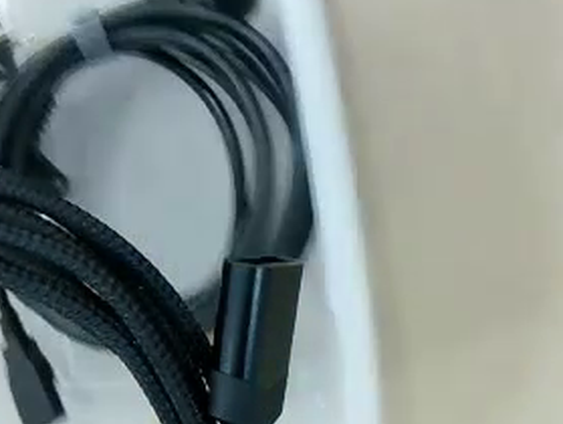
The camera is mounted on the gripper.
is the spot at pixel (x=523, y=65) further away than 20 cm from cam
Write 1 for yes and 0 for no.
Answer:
1
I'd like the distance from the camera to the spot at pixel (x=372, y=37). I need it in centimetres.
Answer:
~33.6 cm
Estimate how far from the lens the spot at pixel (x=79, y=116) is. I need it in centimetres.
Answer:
~34.8 cm
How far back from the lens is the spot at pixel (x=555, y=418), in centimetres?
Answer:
~31.0 cm
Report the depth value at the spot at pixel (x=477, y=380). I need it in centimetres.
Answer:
~31.9 cm
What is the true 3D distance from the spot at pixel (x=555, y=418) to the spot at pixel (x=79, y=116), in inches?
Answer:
~10.5 in
